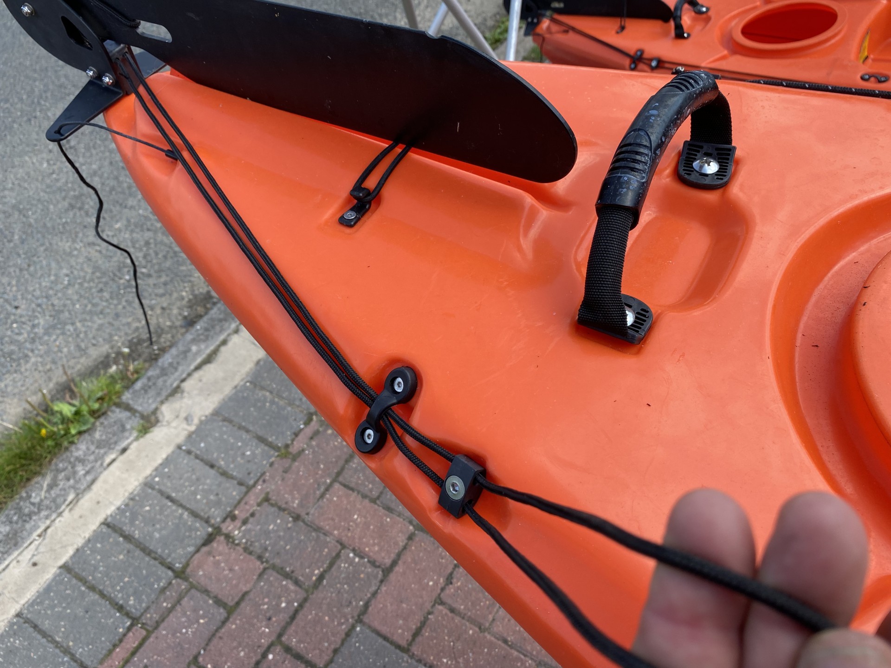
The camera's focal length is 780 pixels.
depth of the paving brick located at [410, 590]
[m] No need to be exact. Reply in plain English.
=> The paving brick located at [410, 590] appears at a camera distance of 1.11 meters.
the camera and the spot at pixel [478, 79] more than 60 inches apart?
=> No
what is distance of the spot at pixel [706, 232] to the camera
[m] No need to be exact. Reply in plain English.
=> The depth of the spot at pixel [706, 232] is 0.75 meters.
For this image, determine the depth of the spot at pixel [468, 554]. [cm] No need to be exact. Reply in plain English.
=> From the viewpoint of this photo, the spot at pixel [468, 554] is 66 centimeters away.
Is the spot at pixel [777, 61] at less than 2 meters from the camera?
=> Yes
